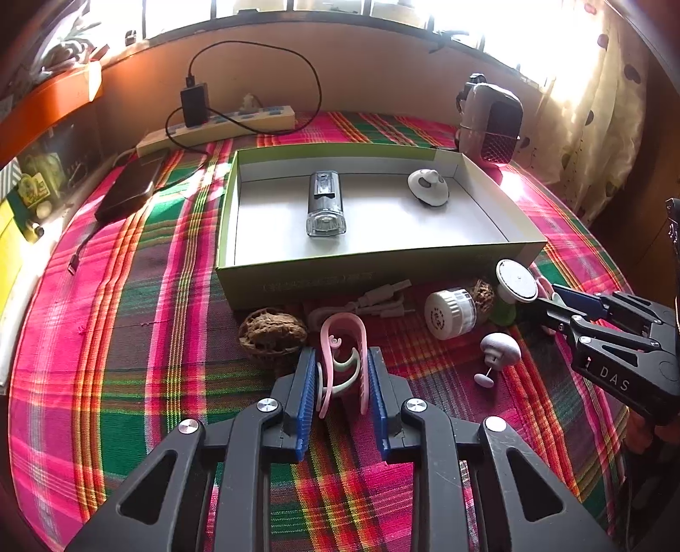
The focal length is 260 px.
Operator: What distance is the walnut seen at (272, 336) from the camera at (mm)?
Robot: About 109 millimeters
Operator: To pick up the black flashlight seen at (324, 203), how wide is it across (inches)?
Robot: About 0.9 inches
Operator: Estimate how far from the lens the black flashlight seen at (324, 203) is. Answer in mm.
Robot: About 174 millimeters
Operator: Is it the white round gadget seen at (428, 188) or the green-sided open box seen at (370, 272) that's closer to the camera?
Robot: The green-sided open box
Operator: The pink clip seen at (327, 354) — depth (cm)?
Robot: About 11.3 centimeters
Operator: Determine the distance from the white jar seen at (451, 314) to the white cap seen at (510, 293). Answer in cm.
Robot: About 4.5 centimeters
